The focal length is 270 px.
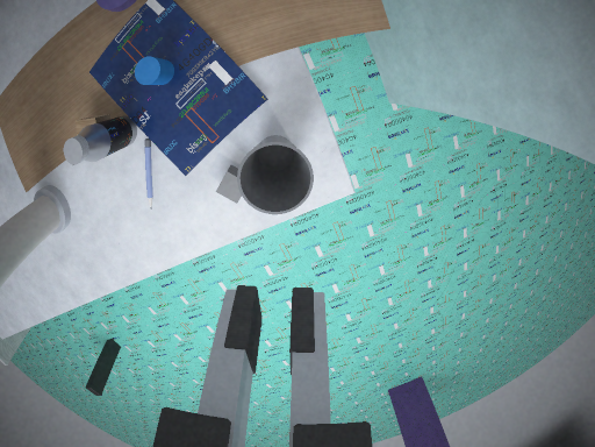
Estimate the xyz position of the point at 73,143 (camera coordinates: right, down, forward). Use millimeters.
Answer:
(-235, -84, 205)

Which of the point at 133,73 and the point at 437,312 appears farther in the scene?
the point at 437,312

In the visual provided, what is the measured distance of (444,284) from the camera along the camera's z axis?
1.413m

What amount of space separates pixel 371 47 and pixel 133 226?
37.29 inches

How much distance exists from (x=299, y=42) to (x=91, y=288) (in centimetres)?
59.2

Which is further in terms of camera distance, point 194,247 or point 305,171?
point 194,247

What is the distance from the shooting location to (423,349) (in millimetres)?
1731

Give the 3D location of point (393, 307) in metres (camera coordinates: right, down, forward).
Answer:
(0.561, 0.493, 1.454)

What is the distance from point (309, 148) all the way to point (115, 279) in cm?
43.5

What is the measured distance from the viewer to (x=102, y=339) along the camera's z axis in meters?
1.473

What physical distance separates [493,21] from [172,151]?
552 millimetres

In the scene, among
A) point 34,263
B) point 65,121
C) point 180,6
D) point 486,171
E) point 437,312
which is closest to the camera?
point 180,6

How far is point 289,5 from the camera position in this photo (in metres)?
0.260

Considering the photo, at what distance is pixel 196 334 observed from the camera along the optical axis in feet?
4.755

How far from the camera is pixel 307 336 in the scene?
0.085 m

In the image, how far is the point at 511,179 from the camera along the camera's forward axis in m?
1.120

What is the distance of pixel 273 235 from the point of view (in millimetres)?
1167

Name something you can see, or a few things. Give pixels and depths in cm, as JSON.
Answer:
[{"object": "cup", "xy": [276, 176], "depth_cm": 34.7}, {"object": "cylinder", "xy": [153, 71], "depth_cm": 23.9}, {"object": "pen", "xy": [149, 171], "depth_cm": 34.0}, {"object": "cube", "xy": [230, 185], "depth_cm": 33.7}, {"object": "book", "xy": [192, 91], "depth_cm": 29.5}, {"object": "bottle", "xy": [100, 140], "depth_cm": 23.6}]
